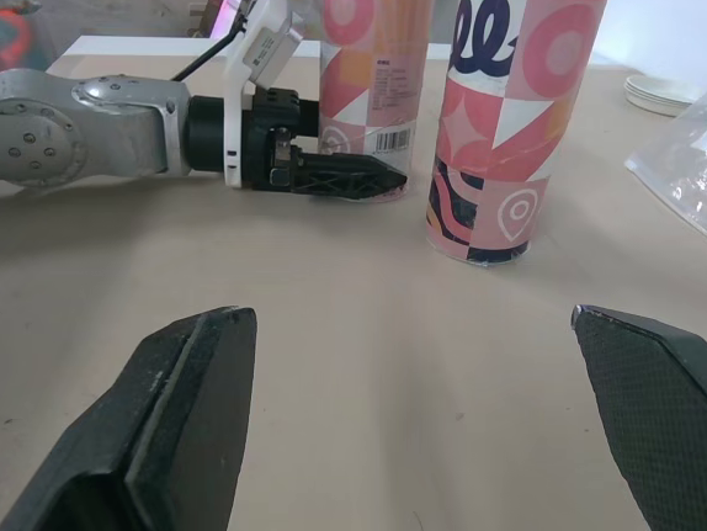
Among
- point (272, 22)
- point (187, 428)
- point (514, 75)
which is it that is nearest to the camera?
point (187, 428)

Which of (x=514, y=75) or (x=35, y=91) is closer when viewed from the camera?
(x=514, y=75)

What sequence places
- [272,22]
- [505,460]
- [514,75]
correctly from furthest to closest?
1. [272,22]
2. [514,75]
3. [505,460]

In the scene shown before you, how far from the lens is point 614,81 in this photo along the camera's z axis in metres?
0.618

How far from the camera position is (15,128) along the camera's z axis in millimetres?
269

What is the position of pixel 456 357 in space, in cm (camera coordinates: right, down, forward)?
(4.5, 4.0, 20.8)

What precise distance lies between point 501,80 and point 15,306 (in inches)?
9.61

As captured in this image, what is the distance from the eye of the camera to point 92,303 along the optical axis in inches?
8.93

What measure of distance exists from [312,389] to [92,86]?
0.749 ft

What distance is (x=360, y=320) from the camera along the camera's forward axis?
224 mm

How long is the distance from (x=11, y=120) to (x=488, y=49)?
253 mm

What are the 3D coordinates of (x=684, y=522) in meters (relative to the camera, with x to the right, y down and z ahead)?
(0.047, 0.037, 0.065)

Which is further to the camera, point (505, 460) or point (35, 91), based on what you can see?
point (35, 91)

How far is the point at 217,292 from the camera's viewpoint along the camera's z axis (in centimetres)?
23.7

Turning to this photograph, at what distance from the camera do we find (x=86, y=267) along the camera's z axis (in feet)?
0.813

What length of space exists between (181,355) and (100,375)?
14.7 centimetres

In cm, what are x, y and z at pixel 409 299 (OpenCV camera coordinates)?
(2.8, 1.7, 23.9)

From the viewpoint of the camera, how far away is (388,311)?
231 millimetres

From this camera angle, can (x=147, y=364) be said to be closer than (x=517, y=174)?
Yes

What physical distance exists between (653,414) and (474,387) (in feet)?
0.408

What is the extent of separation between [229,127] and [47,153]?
4.11 inches

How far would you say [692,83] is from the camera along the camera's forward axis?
56.8 cm

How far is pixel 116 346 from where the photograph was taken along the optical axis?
0.675ft
